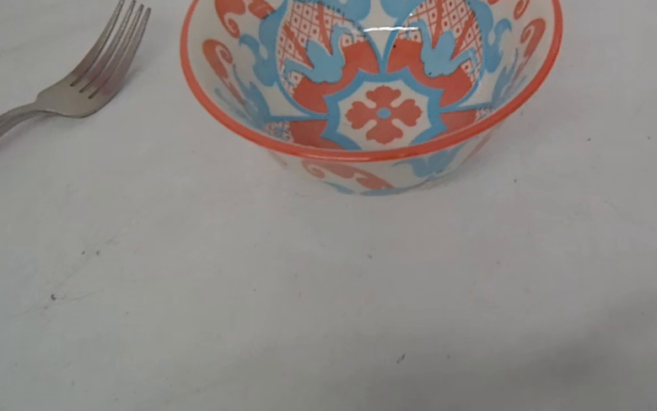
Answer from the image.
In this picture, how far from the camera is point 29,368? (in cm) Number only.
19.4
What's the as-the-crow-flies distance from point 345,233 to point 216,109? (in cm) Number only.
6.0
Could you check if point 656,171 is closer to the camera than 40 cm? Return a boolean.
True
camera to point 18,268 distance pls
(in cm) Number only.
21.7
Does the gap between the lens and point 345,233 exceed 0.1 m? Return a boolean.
True
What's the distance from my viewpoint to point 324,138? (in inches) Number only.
8.6
